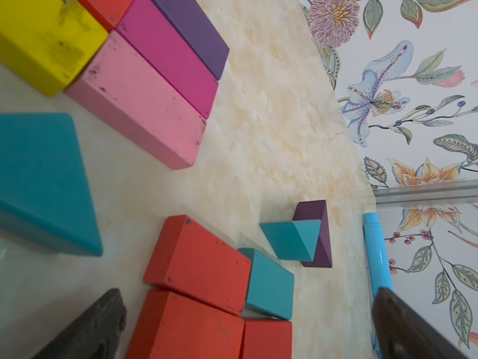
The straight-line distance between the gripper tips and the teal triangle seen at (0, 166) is 8.3 centimetres.
